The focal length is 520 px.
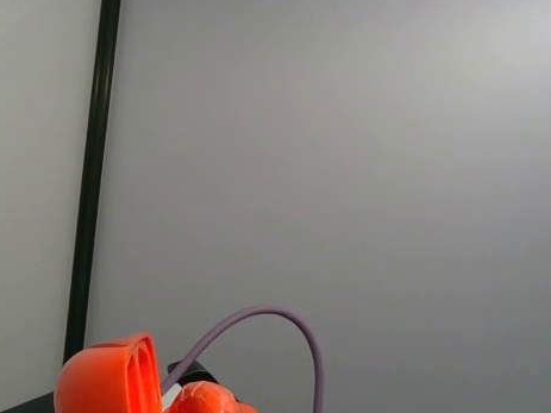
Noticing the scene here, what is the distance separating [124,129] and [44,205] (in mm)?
227

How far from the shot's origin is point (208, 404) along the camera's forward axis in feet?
0.30

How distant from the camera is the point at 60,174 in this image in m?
0.99

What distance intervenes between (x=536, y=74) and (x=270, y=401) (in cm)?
66.7

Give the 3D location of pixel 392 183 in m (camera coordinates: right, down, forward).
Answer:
(0.182, -0.036, 0.857)

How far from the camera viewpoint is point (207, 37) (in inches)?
38.88

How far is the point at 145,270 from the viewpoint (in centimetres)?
102.3

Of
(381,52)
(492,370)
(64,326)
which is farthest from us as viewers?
(64,326)

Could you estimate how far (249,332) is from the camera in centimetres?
93.6

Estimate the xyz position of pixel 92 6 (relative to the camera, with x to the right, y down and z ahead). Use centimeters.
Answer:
(-37.5, -40.9, 101.8)

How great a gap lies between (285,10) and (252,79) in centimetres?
13.3

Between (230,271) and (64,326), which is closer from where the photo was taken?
(230,271)

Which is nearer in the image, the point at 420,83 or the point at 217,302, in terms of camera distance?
the point at 420,83

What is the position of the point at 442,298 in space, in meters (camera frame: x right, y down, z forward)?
(0.250, 0.140, 0.827)

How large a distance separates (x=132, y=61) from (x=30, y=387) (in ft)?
2.29

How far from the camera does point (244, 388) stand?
3.067 ft

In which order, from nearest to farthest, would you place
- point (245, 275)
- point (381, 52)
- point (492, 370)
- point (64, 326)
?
point (492, 370) < point (381, 52) < point (245, 275) < point (64, 326)

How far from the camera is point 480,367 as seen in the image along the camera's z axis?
0.81 m

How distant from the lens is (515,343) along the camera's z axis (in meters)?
0.79

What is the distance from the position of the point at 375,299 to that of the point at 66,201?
62.6cm

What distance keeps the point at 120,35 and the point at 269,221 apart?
1.700ft

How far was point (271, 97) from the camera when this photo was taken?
936 mm

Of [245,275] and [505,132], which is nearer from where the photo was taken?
[505,132]
